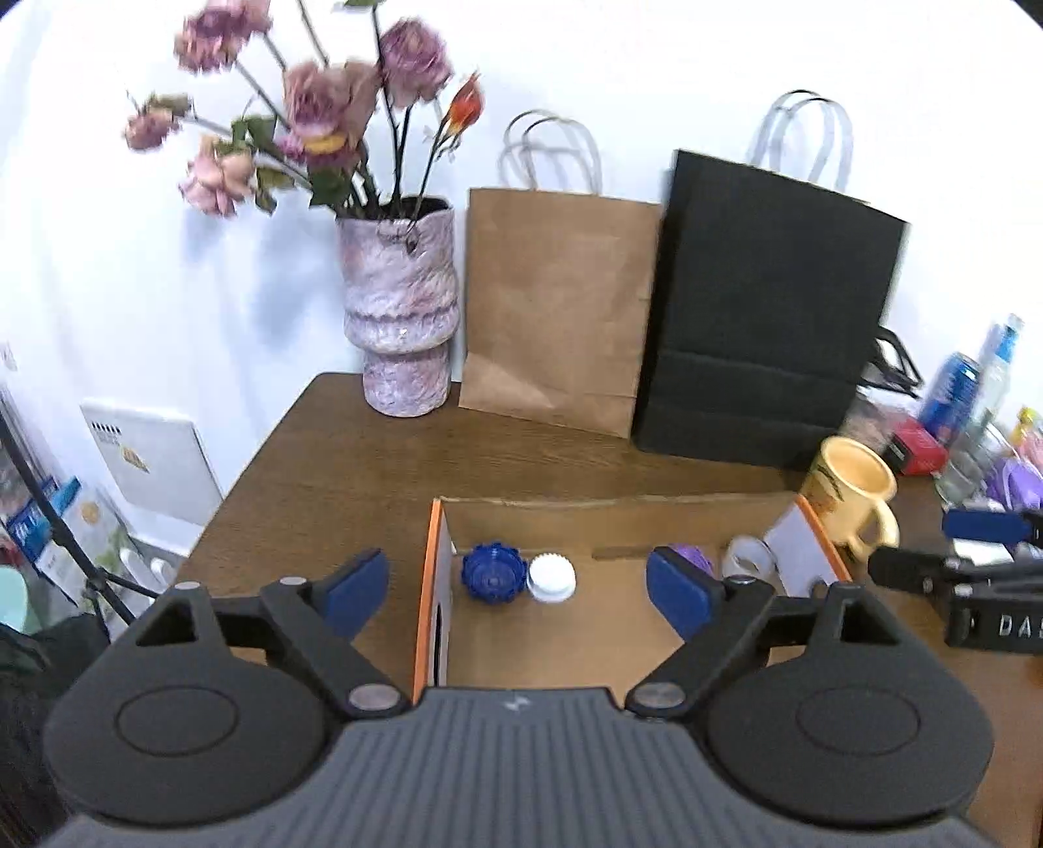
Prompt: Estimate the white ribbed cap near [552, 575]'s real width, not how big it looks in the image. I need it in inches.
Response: 1.5

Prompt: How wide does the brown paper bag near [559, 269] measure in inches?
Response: 8.0

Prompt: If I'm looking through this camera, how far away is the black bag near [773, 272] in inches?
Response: 16.1

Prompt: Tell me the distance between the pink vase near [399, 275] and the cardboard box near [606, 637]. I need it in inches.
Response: 14.9

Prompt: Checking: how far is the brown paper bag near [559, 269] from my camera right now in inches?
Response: 19.3

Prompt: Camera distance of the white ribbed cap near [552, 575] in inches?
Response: 15.1

